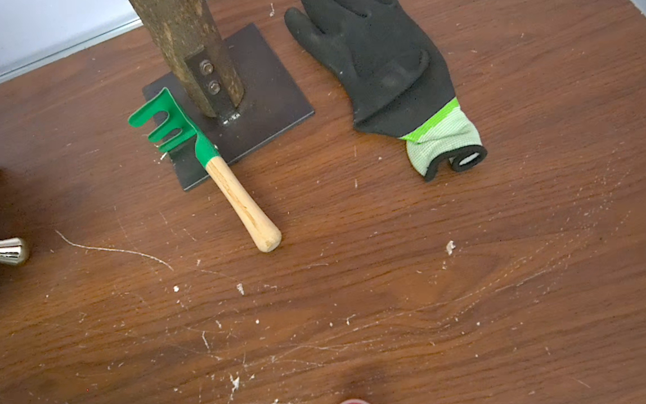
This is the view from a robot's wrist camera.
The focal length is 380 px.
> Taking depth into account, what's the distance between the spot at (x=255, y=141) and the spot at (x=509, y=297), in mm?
approx 243 millimeters
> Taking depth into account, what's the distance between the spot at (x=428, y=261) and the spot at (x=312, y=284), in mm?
approx 91 millimeters
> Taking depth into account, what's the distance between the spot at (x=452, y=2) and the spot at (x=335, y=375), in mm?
approx 366 millimeters
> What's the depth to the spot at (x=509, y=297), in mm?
288 millimeters or so.
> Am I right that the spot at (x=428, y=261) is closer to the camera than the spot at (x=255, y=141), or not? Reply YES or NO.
YES
